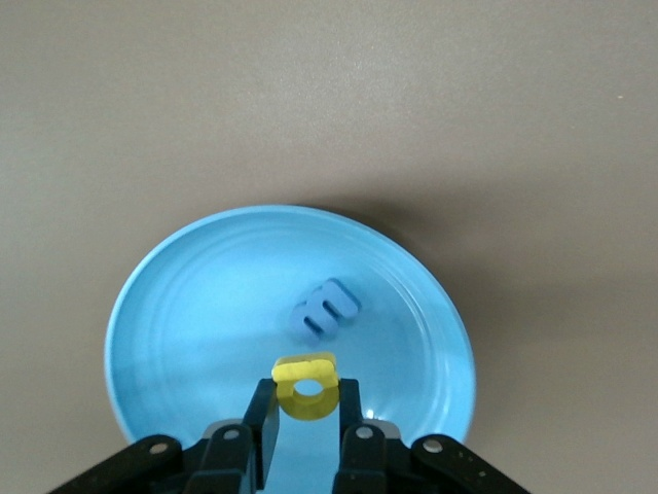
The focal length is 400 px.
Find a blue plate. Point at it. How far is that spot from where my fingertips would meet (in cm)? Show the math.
Where the fingertips would meet: at (307, 402), depth ≈ 16.4 cm
Blue plate: at (199, 328), depth ≈ 22.5 cm
Forward = object depth - fingertip depth = 22.5 - 16.4 = 6.1 cm
Right of the fingertips ≈ -6.5 cm
Down from the fingertips ≈ -1.9 cm
Straight-line distance = √(forward² + right² + down²) = √(6.1² + (-6.5)² + (-1.9)²) = 9.1 cm
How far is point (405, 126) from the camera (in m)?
0.198
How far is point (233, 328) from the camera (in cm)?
22.4
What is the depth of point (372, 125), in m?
0.199
